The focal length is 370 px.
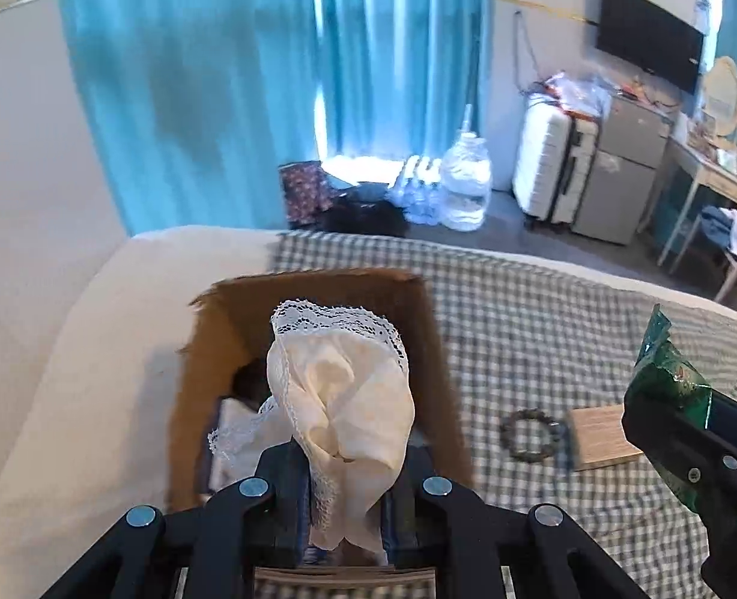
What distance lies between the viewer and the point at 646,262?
1631 mm

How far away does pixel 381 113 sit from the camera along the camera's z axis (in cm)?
193.2

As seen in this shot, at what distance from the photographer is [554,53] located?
1.421 metres

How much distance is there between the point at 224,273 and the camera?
55.5 cm

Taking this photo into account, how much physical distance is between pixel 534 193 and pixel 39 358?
6.286ft

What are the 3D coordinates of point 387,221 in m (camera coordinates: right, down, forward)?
(0.088, -0.350, 1.631)

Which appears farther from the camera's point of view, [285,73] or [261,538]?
[285,73]

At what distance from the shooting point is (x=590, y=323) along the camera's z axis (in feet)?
1.634

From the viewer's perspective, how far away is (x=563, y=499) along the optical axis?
33.2 centimetres

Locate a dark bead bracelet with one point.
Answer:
(530, 434)

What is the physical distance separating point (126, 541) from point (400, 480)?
0.061m

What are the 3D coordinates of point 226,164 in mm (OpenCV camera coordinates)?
(-419, -413, 1002)

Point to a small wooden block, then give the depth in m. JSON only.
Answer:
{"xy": [599, 438], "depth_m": 0.354}

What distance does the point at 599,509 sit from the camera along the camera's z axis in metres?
0.317

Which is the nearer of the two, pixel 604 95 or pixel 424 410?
pixel 424 410

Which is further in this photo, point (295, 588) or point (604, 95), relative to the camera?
point (604, 95)

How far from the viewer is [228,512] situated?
0.207 feet

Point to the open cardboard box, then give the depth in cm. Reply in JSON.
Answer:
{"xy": [439, 355], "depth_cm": 30.6}

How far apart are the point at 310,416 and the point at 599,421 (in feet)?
1.414

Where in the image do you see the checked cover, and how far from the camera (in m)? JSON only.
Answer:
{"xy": [565, 333], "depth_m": 0.487}

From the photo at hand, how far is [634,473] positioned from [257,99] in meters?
1.415

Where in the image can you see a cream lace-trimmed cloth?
[341,387]

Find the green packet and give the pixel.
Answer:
(665, 375)
